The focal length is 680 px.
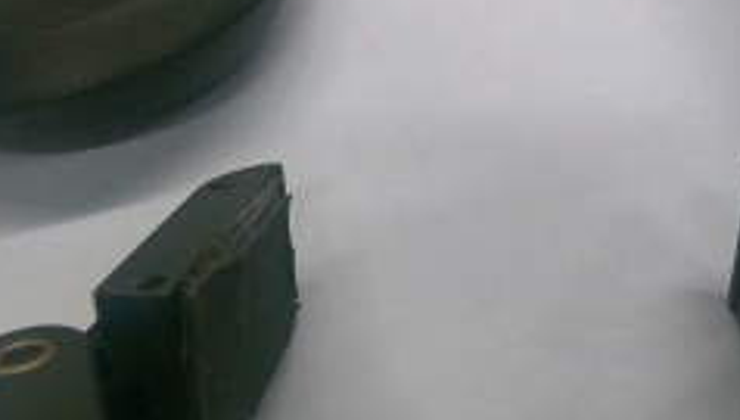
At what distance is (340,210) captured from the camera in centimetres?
12.1

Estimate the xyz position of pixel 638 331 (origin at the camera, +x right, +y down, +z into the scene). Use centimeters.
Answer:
(4.3, 1.9, 10.1)

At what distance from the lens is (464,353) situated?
0.105 meters

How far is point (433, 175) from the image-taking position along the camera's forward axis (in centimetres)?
12.2

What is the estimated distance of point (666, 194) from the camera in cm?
11.6

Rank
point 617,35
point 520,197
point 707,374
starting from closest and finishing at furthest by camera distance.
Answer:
point 707,374, point 520,197, point 617,35

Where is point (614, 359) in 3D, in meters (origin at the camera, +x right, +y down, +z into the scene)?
(0.038, 0.023, 0.101)

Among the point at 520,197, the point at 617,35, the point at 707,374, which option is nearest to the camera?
the point at 707,374

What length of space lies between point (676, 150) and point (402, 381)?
67 millimetres

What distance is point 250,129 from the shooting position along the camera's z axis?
13.4 cm

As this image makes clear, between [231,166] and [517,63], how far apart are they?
6.0 centimetres

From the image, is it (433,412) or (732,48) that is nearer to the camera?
(433,412)

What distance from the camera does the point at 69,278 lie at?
0.119 metres

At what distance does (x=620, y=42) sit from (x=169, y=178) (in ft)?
0.309

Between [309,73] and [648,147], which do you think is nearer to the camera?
[648,147]

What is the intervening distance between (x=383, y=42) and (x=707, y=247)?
0.078 meters

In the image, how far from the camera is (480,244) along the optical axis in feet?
0.371

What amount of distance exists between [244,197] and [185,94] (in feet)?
0.191

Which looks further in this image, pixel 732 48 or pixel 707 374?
pixel 732 48

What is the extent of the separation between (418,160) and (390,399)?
0.145 feet

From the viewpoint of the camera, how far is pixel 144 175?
0.131 m

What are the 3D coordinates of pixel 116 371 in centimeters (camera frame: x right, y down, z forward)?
(-2.5, 1.6, 7.1)

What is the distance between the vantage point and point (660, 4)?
0.144m
